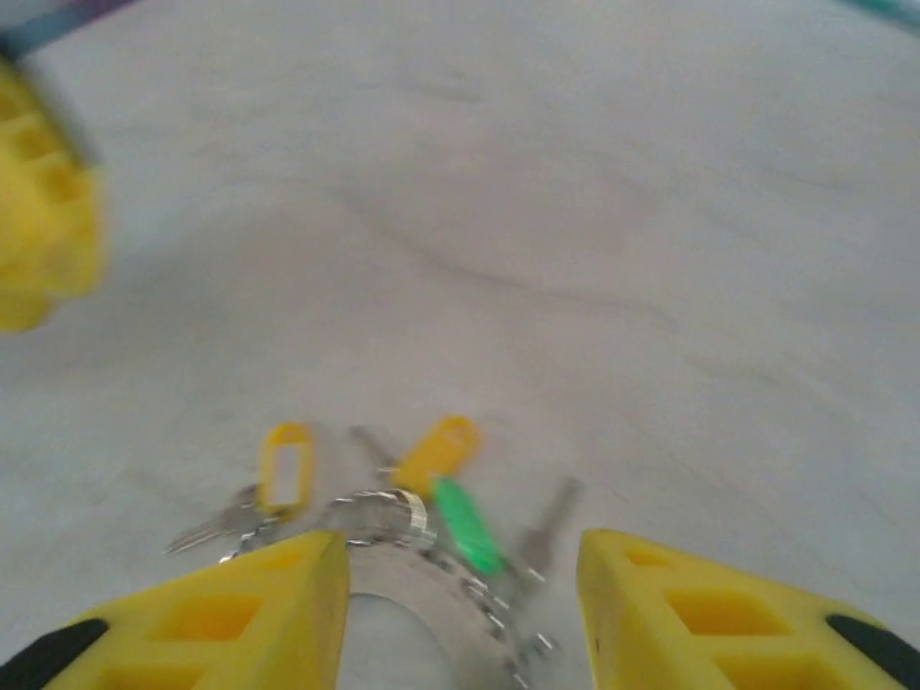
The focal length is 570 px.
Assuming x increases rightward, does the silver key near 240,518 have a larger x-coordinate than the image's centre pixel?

no

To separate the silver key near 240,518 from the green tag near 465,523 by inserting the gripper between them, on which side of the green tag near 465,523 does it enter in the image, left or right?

left

